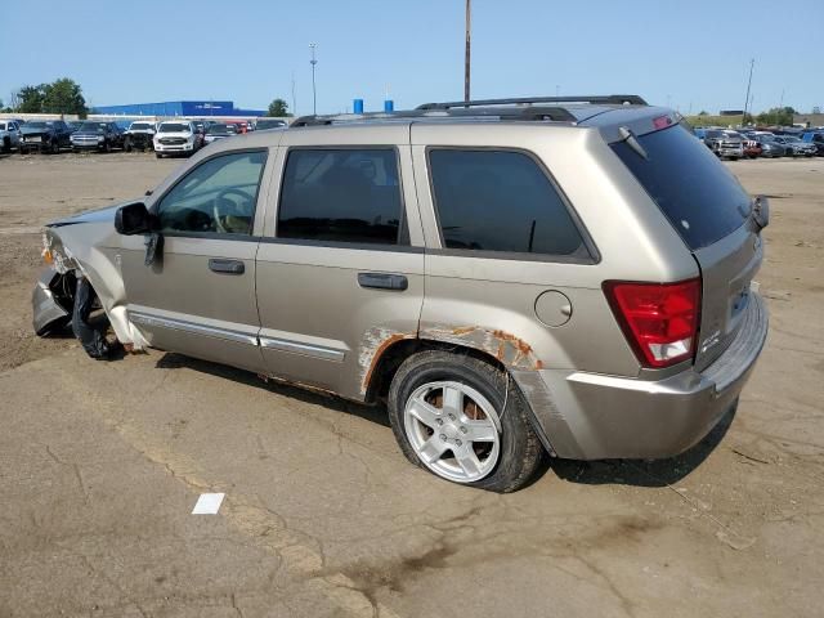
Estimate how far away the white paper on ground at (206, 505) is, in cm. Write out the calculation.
Edge pixels: (191, 513), (224, 493)
Physical span ~ 18.5 cm
Span in the image = sqrt((224 - 191)**2 + (513 - 493)**2) = 39 px
Focal length ~ 680 px
Depth = focal length * physical span / span in the image = 680 * 18.5 / 39 = 322.6 cm
